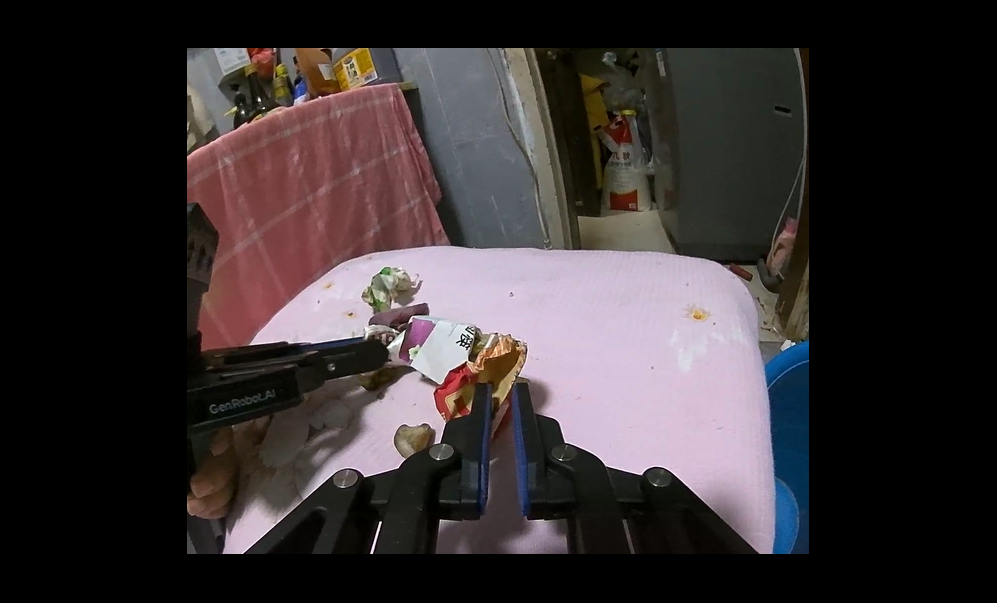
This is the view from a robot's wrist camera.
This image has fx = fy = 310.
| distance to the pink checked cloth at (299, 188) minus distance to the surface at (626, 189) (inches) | -39.5 |
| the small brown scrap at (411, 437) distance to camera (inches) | 5.3 |
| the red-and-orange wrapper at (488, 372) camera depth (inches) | 4.5 |
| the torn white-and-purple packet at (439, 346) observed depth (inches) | 6.4 |
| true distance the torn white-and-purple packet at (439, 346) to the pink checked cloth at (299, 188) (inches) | 14.0 |
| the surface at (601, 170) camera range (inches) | 54.4 |
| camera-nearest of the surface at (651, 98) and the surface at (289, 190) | surface at (289, 190) |
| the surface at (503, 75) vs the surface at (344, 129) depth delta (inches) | 3.8 |
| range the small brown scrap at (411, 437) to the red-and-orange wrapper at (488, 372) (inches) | 2.2 |
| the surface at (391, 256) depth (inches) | 13.0 |
